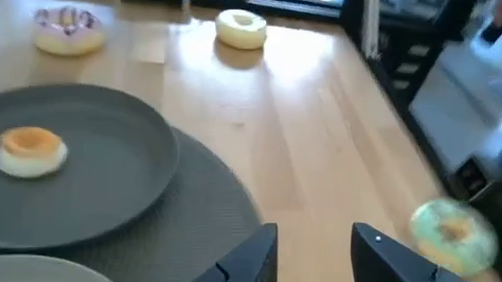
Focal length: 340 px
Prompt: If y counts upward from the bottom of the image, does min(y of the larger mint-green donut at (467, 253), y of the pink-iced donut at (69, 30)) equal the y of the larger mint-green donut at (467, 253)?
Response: yes

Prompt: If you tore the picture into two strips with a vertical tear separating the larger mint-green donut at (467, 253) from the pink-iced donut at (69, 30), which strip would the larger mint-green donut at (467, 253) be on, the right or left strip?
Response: right

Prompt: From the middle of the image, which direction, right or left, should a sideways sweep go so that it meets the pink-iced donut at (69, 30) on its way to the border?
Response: left

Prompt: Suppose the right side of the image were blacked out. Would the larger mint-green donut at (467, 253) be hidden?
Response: yes

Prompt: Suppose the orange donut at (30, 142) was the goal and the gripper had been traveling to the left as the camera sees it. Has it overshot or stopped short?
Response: stopped short

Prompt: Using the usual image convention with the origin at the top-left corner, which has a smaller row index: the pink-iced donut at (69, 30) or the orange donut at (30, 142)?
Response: the pink-iced donut

